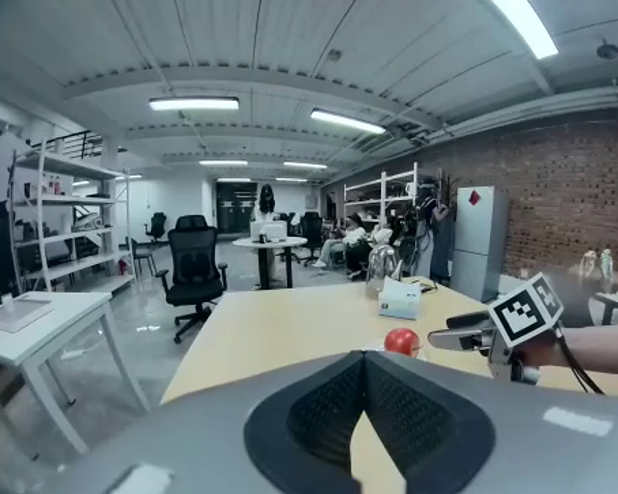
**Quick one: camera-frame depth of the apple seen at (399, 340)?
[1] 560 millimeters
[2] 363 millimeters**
[2]

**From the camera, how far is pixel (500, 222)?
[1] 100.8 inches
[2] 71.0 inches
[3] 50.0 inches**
[2]

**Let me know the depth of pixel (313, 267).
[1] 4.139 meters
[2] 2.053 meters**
[1]

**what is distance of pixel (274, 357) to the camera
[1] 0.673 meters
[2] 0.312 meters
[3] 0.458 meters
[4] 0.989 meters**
[3]

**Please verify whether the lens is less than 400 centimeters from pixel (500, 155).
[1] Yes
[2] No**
[1]

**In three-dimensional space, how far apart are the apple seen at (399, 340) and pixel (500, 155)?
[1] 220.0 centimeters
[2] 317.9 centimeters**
[2]

